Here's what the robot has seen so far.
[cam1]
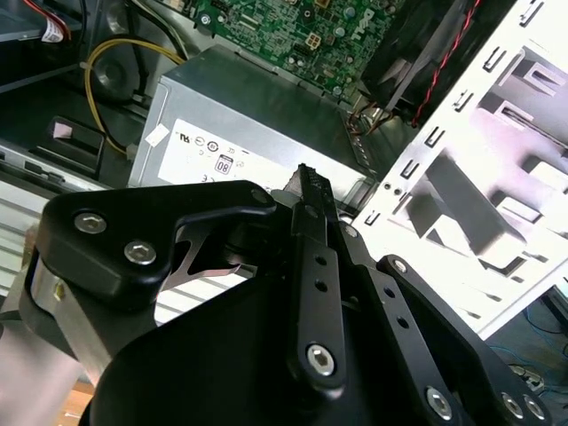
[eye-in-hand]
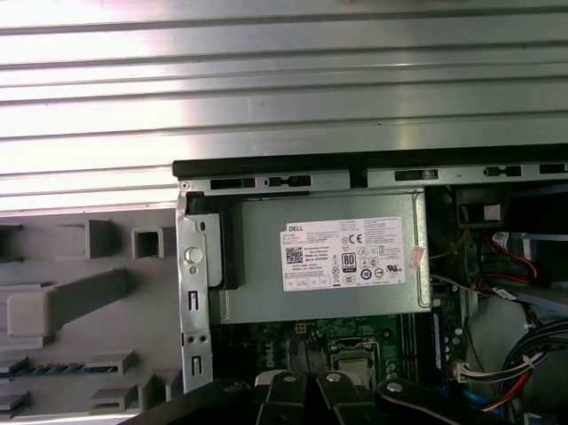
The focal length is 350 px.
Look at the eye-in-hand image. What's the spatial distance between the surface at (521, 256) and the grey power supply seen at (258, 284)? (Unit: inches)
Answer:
9.8 inches
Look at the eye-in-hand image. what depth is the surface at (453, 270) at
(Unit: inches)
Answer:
14.5 inches
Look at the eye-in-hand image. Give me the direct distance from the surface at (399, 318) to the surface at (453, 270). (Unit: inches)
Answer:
3.1 inches
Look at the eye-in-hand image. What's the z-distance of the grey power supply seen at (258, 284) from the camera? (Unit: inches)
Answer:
8.6 inches
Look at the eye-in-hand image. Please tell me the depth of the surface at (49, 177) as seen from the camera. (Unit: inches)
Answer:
14.8 inches
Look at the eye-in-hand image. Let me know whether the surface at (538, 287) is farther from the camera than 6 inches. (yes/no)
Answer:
Yes
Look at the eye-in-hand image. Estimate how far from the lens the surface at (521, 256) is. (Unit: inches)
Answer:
12.3 inches
